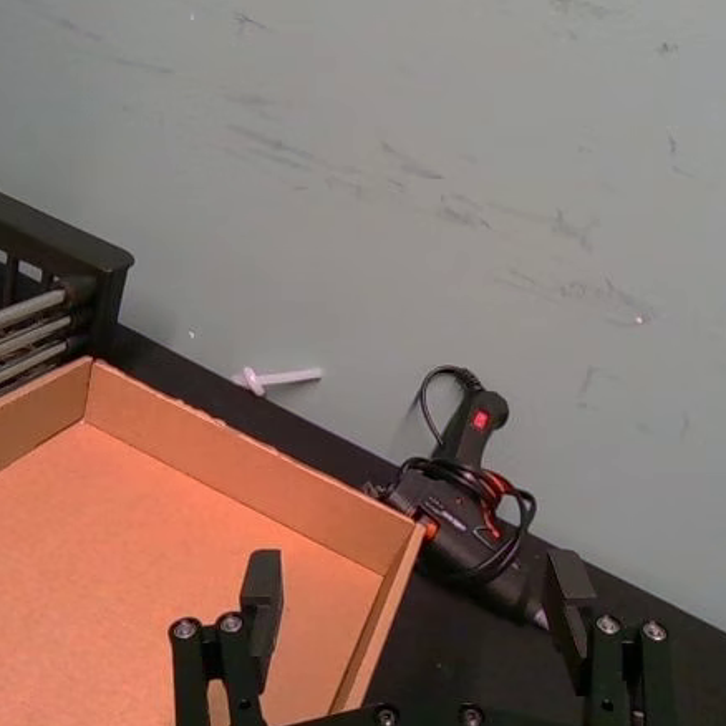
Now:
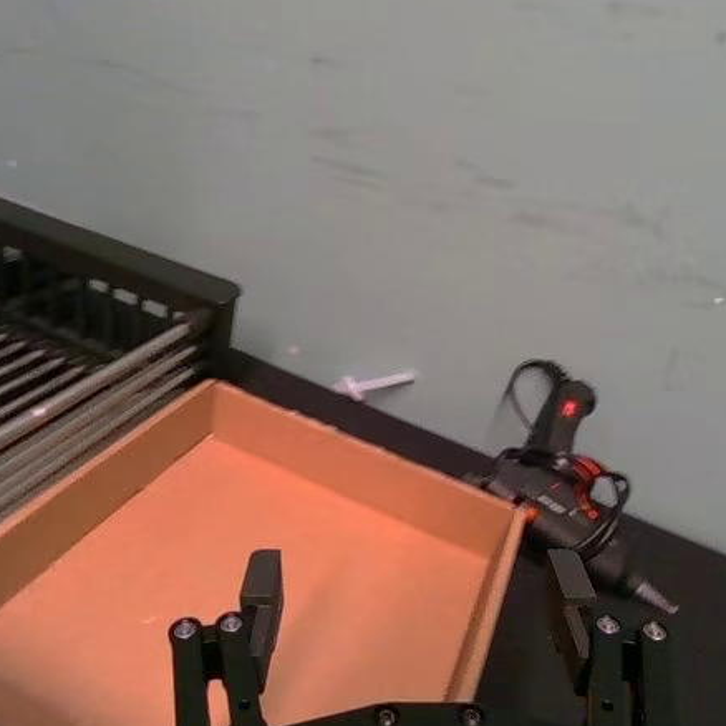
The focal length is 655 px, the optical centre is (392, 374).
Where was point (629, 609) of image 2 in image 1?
[526, 633]
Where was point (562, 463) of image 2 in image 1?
[469, 477]
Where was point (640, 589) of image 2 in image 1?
[538, 615]
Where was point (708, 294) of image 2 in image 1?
[629, 313]
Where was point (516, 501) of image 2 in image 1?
[416, 515]
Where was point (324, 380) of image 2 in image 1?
[222, 369]
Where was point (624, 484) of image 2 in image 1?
[529, 504]
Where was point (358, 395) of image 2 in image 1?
[260, 389]
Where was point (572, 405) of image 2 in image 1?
[484, 417]
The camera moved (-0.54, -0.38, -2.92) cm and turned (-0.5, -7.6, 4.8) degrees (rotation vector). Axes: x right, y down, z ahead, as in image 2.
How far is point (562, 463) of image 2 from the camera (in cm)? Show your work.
Match in image 1: (469, 477)
Lens distortion: small
With the camera's turn undone = (469, 477) rotated by (0.5, 7.6, -4.8) degrees = (567, 463)
Parallax in x = 567 - 562 = 5 px, too small to triangulate
Estimated depth: about 37.6 cm
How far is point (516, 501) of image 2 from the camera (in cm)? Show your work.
Match in image 1: (416, 515)
Lens distortion: small
With the camera's turn undone = (416, 515) rotated by (0.5, 7.6, -4.8) degrees = (515, 505)
Parallax in y = 505 - 501 = 4 px, too small to triangulate
Estimated depth: about 36.8 cm
